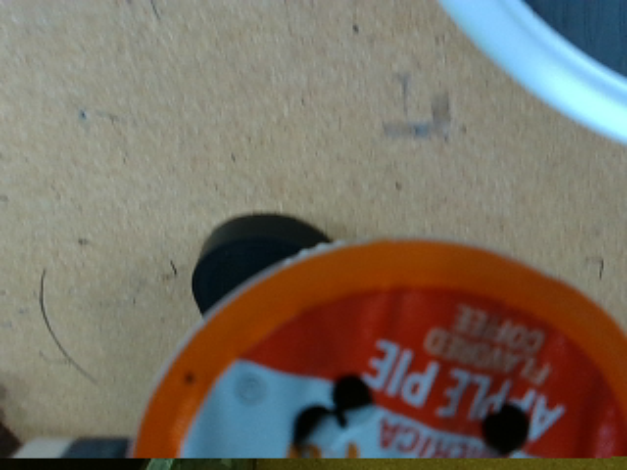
Operator: Which is at less depth: the point at column 179, row 243 or the point at column 165, row 333?
Robot: The point at column 179, row 243.
Operator: I want to know how far the point at column 100, row 398 is from the camera. In centimeters, please. A rough figure will do.
Robot: Roughly 63 cm.
Operator: Given 92 cm, is the point at column 81, row 128 nearer the camera than that? Return a boolean.
Robot: True
Operator: Camera-to-point at column 255, row 187 range (centimeters)? A rough figure will do.
Robot: Roughly 44 cm.
Operator: What's the depth of the point at column 42, row 102 in this frame (centimeters)? A rough figure will do.
Robot: Roughly 41 cm.
Operator: I want to know how far the point at column 153, row 65 is from the camera. In centimeters, please. A rough figure will do.
Robot: Roughly 38 cm.
